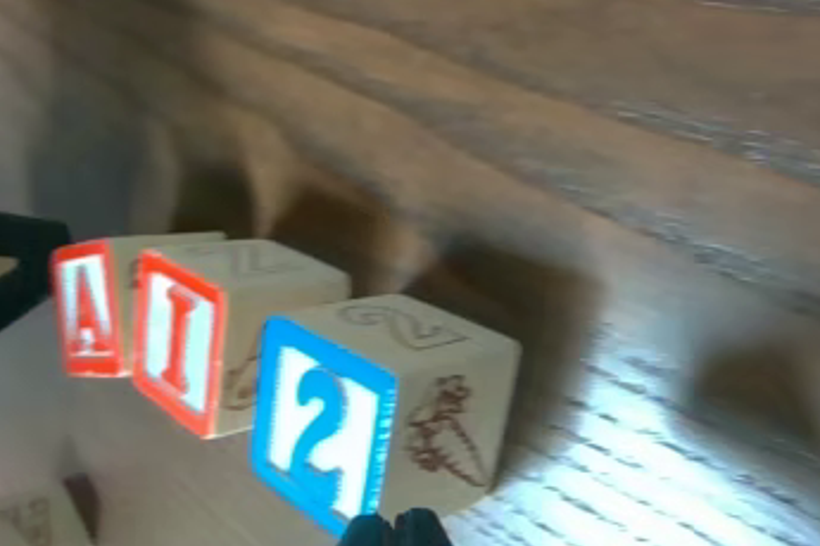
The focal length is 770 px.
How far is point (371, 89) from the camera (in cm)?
14.4
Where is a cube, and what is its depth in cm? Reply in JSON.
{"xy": [386, 376], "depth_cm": 10.6}
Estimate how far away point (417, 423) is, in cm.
11.1
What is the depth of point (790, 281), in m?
0.10
